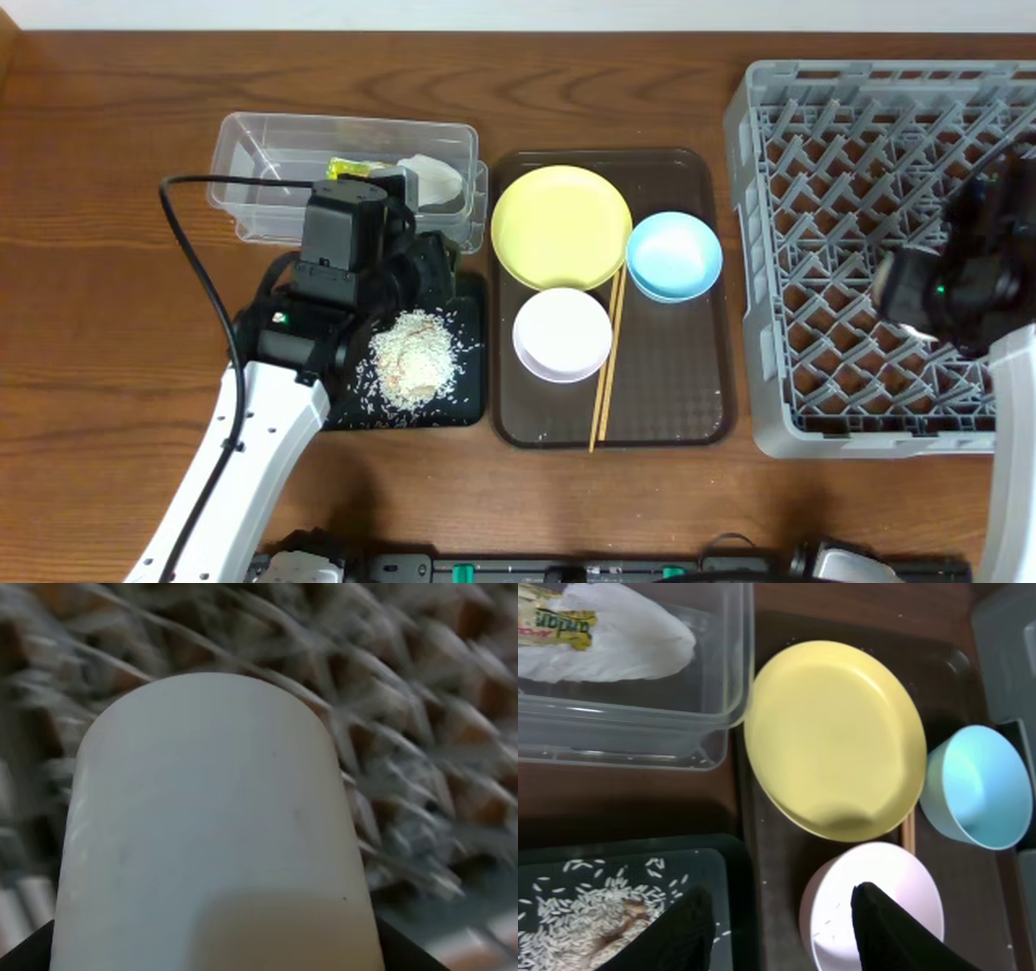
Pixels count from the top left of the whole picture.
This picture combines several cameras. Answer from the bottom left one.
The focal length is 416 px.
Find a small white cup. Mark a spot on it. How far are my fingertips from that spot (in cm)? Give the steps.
Where the fingertips would meet: at (205, 954), depth ≈ 9.5 cm
Small white cup: at (204, 830), depth ≈ 7.1 cm
Forward = object depth − fingertip depth = 7.1 − 9.5 = -2.4 cm
Right of the fingertips ≈ 0.0 cm
Down from the fingertips ≈ -3.0 cm
Distance = √(forward² + right² + down²) = √((-2.4)² + 0.0² + (-3.0)²) = 3.8 cm
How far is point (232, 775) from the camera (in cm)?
7.6
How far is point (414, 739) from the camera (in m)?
0.283
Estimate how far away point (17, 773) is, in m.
0.249
